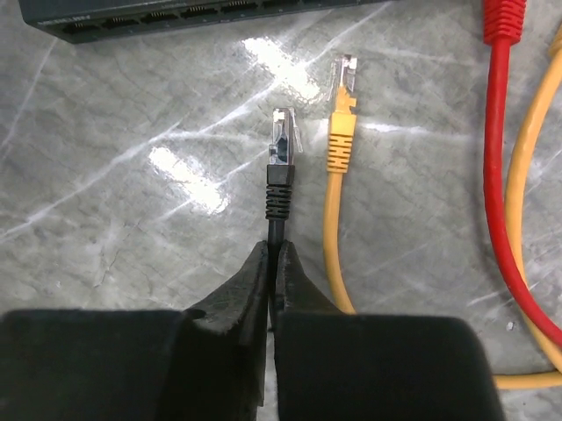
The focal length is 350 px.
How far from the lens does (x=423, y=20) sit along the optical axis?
5.19 inches

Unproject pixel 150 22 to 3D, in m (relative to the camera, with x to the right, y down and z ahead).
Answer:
(-0.052, -0.071, 0.130)

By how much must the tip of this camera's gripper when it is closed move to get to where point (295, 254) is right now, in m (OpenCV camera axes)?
(0.008, -0.001, -0.021)

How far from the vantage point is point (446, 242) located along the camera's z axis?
0.149 metres

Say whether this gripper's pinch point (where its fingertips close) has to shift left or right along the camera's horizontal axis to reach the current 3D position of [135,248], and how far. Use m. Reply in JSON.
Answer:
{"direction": "left", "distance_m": 0.062}

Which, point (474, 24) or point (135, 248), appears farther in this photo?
point (135, 248)

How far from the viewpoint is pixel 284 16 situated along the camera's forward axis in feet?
0.437

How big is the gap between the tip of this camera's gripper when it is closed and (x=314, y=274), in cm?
2.1

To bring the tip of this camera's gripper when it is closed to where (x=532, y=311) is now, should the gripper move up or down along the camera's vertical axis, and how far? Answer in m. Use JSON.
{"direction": "down", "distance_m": 0.024}

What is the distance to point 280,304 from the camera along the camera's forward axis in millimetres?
84

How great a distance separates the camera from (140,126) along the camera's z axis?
0.143 m

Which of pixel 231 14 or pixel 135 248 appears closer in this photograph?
pixel 231 14

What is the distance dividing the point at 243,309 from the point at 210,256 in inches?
3.07

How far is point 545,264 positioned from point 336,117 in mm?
113

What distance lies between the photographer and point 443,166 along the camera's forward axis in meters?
0.143

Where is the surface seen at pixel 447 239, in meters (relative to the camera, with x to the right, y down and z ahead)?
(0.069, 0.014, 0.149)

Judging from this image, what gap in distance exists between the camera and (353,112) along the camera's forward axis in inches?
5.48

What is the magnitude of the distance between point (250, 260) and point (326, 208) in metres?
0.039

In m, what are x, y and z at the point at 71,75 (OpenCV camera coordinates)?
(-0.088, -0.054, 0.140)

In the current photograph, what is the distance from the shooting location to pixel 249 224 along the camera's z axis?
0.491ft

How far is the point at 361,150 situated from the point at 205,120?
0.065m

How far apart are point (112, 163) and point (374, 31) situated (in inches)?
4.71

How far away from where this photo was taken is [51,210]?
0.496 feet

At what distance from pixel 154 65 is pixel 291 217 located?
0.083 meters
